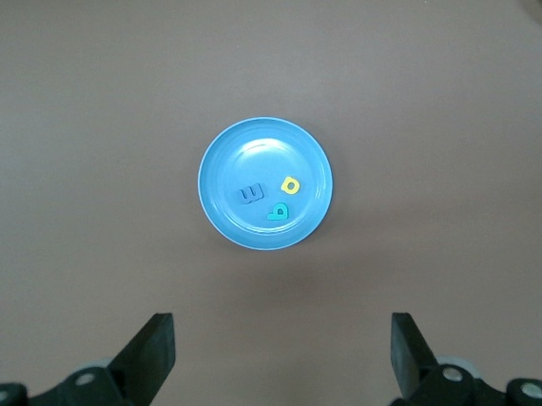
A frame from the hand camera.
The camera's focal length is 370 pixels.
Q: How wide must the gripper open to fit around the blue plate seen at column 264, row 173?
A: 0.196 m
